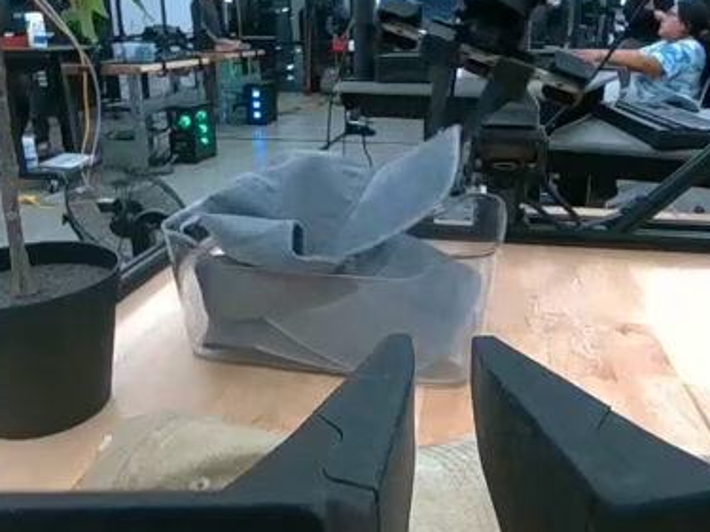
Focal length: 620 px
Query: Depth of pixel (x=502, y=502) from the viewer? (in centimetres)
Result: About 8.7 cm
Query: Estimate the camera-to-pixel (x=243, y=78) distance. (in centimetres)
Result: About 432.5 cm
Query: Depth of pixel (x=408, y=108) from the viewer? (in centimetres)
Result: About 108.8 cm
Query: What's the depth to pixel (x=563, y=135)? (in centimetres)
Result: About 105.3 cm
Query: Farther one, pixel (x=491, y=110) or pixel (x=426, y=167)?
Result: Pixel (x=491, y=110)
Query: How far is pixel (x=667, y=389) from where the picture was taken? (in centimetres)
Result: About 43.4 cm
